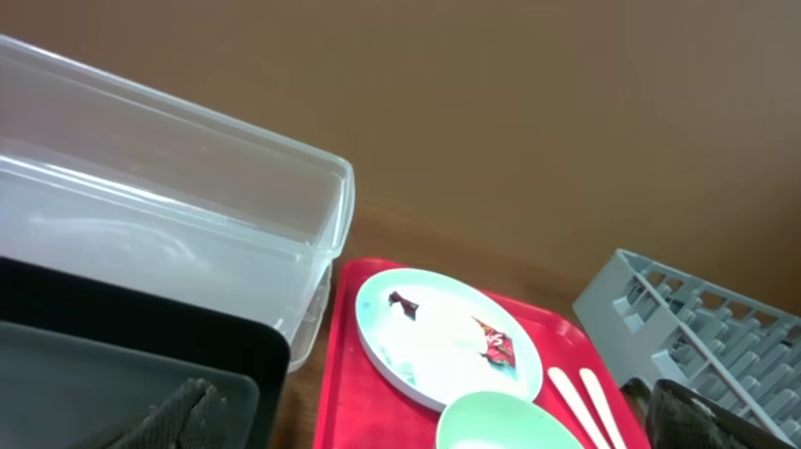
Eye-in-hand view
In the direction the fingers point, how far is the plate @ (428, 320) ahead of the jaws?
(A) 2.5 inches
(B) 10.9 inches
(C) 5.2 inches
Answer: (B)
In the direction the fingers point, how far is the red tray @ (376, 427) ahead of the jaws?
(A) 5.9 inches
(B) 10.5 inches
Answer: (A)
For the red tray @ (376, 427), what's the left/right correction for the gripper?
(A) right 1.6 inches
(B) left 1.6 inches
Answer: (B)
